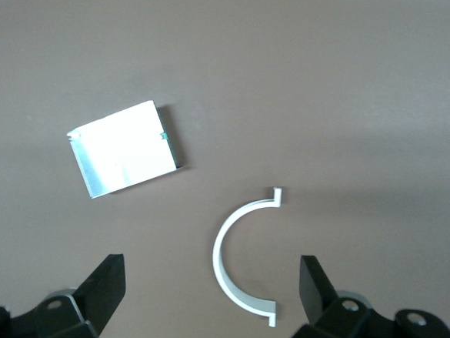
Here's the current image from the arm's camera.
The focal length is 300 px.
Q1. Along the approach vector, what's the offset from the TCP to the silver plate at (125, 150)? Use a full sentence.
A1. In the gripper's forward direction, the gap from the tips to the silver plate at (125, 150) measures 24.5 cm.

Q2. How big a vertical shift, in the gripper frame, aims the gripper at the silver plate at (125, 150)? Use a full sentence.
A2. The up/down offset of the silver plate at (125, 150) from the tool axis, in the end effector's frame, is 5.2 cm up.

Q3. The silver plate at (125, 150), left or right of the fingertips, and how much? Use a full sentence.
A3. Compared with the fingertips, the silver plate at (125, 150) sits off to the side by 13.4 cm left.

